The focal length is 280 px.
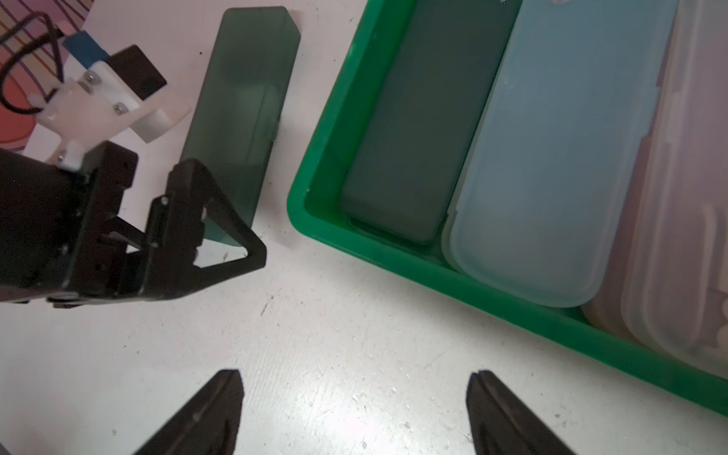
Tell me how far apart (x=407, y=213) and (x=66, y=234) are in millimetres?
172

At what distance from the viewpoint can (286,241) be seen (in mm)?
228

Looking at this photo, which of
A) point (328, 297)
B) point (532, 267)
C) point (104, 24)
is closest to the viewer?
point (532, 267)

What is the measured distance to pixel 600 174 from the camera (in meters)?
0.156

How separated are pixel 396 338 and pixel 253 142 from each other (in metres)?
0.181

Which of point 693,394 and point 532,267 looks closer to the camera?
point 693,394

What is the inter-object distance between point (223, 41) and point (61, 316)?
287mm

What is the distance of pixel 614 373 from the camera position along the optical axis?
16.6cm

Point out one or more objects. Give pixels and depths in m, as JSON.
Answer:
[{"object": "pencil case", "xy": [240, 105], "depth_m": 0.242}, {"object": "pale blue case", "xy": [550, 149], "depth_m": 0.168}, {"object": "dark case", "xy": [420, 120], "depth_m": 0.191}]

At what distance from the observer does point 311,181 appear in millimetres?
167

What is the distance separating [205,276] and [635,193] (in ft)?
0.796

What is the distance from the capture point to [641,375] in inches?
4.46

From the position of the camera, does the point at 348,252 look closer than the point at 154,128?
Yes

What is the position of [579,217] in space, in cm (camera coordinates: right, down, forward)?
(11.7, -0.5, 15.4)

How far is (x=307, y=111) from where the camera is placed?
0.246 m

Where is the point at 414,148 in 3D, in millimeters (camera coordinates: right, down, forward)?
(34, -49, 188)

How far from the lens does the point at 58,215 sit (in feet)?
0.414

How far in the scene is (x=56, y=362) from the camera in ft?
0.849
